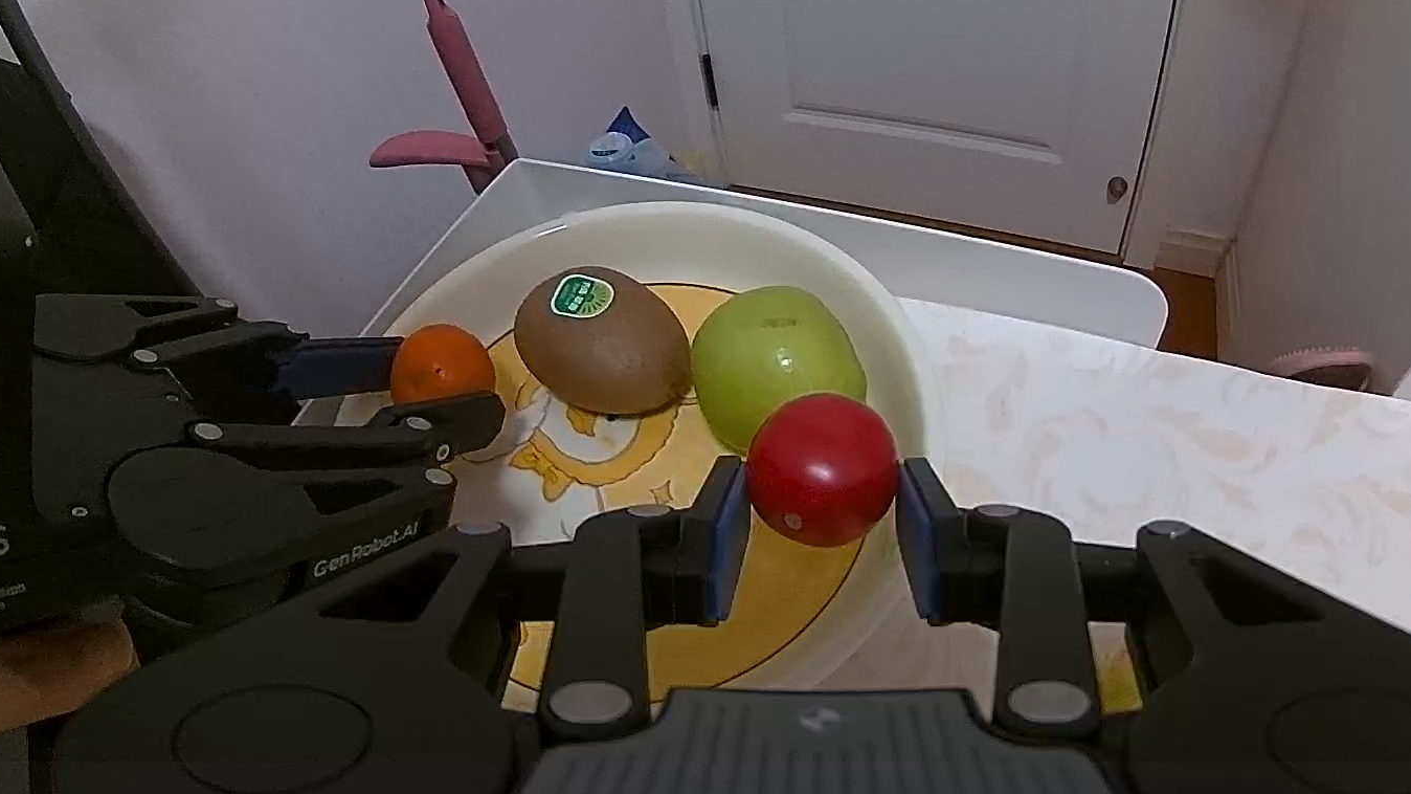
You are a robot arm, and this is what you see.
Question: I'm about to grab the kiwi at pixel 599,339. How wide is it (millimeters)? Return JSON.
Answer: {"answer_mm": 60}

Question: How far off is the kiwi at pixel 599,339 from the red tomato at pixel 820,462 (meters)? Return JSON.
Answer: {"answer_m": 0.13}

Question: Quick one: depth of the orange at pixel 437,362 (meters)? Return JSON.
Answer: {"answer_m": 0.22}

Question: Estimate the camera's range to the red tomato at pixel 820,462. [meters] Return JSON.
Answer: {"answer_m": 0.13}

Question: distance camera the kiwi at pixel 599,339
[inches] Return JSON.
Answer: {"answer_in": 10}

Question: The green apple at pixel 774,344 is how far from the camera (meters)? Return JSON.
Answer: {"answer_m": 0.22}

